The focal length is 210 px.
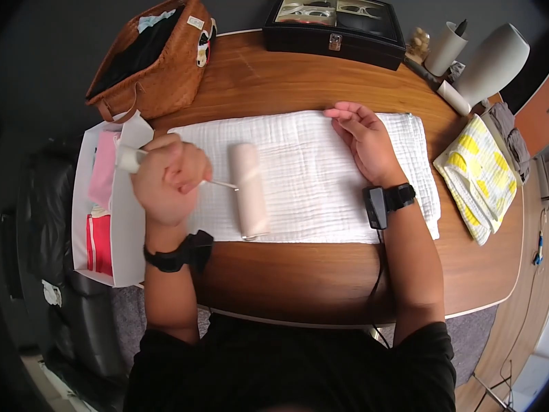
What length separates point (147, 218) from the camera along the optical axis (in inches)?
8.92

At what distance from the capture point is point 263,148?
0.39m

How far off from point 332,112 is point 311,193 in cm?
15.3

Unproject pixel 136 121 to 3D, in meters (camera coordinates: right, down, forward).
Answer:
(-0.310, -0.186, 0.371)

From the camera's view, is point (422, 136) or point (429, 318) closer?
point (429, 318)

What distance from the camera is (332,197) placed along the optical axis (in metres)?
0.36

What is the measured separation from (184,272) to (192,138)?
10.71 inches

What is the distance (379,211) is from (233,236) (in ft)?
0.84

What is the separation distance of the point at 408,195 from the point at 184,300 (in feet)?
1.28

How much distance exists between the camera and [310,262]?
0.38m

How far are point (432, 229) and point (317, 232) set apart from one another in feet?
0.78

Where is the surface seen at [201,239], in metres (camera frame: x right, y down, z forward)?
(-0.100, 0.045, 0.274)

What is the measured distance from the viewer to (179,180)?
0.21m

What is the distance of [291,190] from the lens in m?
0.37

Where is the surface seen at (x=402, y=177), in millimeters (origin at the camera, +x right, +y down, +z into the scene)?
(206, -45, 293)

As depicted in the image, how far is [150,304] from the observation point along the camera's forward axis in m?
0.28

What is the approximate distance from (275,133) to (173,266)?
290 millimetres

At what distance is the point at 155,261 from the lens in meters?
0.24

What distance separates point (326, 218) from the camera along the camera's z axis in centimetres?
35.6

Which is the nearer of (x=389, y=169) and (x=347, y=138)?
(x=389, y=169)
